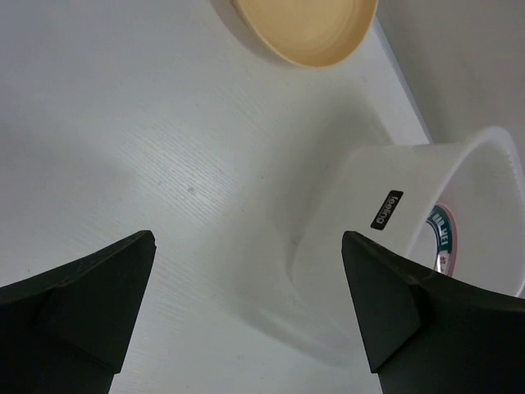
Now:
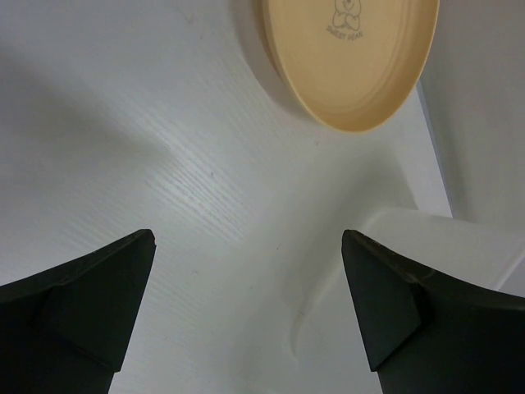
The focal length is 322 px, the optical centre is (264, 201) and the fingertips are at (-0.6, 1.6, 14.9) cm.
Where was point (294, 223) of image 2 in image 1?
[278, 152]
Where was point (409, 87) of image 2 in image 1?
[368, 21]
